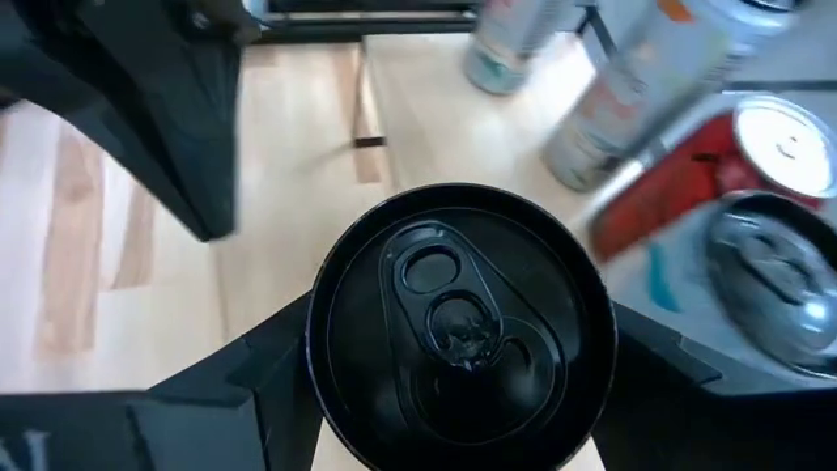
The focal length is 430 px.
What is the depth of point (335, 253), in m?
0.082
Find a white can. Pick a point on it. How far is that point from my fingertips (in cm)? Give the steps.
Where the fingertips would meet: pixel (457, 305), depth ≈ 10.9 cm
White can: pixel (693, 38), depth ≈ 19.3 cm
Forward = object depth - fingertip depth = 19.3 - 10.9 = 8.4 cm
Right of the fingertips ≈ 11.7 cm
Down from the fingertips ≈ -10.7 cm
Total distance = √(forward² + right² + down²) = √(8.4² + 11.7² + (-10.7)²) = 17.9 cm
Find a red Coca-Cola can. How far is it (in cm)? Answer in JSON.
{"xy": [760, 148], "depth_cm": 18.6}
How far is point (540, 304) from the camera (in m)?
0.080
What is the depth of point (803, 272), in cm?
12.0
